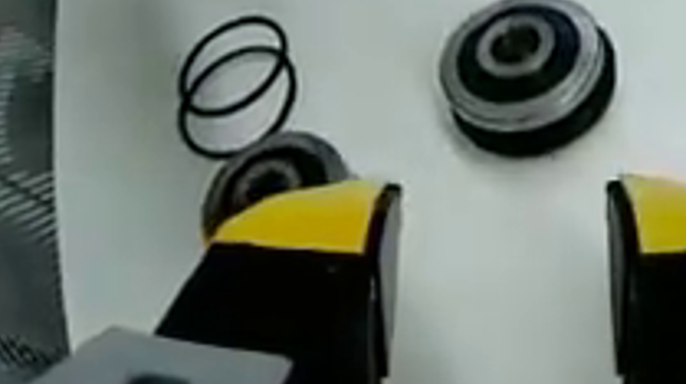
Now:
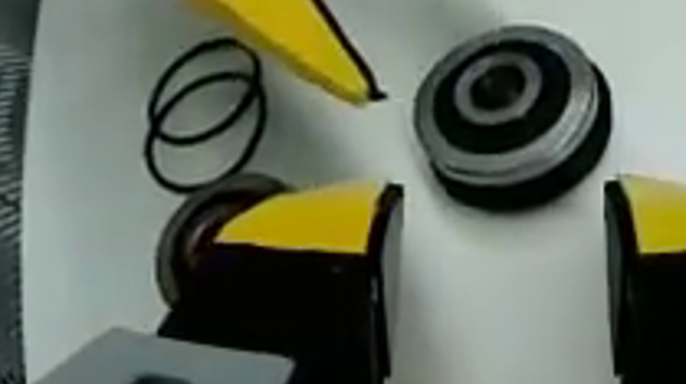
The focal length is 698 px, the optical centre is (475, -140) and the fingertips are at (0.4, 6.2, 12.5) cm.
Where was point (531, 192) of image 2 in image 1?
[546, 137]
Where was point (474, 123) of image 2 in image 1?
[493, 75]
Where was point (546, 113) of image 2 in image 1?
[558, 68]
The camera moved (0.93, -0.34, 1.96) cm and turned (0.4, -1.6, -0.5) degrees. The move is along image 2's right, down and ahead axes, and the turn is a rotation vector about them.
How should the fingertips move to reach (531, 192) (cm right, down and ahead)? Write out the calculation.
Match in image 1: (546, 137)
Lens distortion: too large to triangulate
Depth ≈ 13.4 cm
Right of the camera ≈ 1.2 cm
Down from the camera ≈ 6.9 cm
Offset = (right, down, depth) - fingertips = (1.2, 6.9, 13.4) - (0.4, 6.2, 12.5) = (0.8, 0.7, 0.9) cm
If I closed now, would that point be between the fingertips? maybe
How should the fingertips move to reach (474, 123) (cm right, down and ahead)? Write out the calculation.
Match in image 1: (493, 75)
Lens distortion: too large to triangulate
Depth ≈ 14.1 cm
Right of the camera ≈ 0.0 cm
Down from the camera ≈ 5.6 cm
Offset = (right, down, depth) - fingertips = (0.0, 5.6, 14.1) - (0.4, 6.2, 12.5) = (-0.4, -0.6, 1.6) cm
If I closed now, would that point be between the fingertips? no
